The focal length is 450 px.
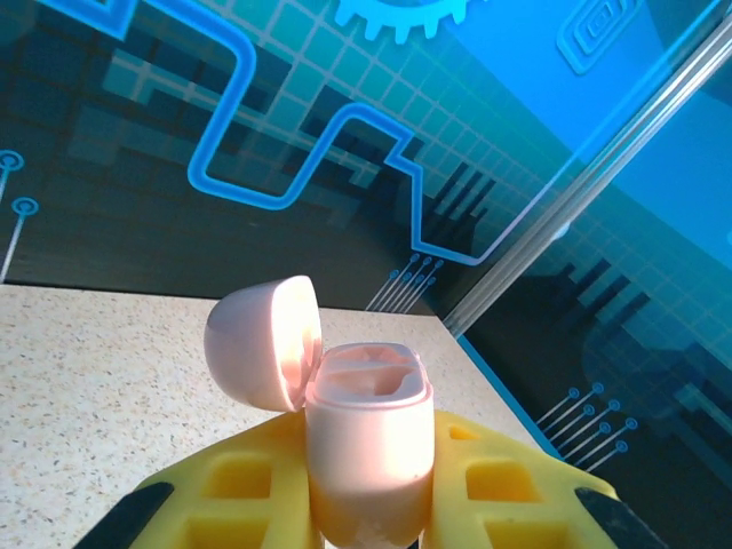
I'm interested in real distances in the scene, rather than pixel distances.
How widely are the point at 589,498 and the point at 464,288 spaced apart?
87.1 cm

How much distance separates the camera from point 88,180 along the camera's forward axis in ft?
1.25

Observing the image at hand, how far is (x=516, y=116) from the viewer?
617 millimetres

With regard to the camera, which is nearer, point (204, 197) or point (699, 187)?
point (204, 197)

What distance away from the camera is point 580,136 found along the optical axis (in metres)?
0.74

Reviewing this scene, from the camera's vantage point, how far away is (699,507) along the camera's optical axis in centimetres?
67.2

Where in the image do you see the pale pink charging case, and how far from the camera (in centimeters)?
(372, 440), 6.1 centimeters

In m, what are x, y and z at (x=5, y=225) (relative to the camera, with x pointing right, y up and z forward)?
(-0.303, 0.040, 0.370)

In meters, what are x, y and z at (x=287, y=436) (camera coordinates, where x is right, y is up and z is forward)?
(-0.013, -0.028, 0.075)

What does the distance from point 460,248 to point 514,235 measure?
13.9cm

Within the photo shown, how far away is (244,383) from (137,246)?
436 mm

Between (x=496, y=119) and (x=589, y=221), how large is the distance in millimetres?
344

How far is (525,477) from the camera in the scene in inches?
2.62

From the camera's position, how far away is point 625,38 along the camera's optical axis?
24.33 inches

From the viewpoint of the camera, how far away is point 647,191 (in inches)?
30.10

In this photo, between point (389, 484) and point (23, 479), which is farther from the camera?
point (23, 479)

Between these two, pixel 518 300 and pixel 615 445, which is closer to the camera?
pixel 615 445

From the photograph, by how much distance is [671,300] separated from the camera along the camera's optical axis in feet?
2.38
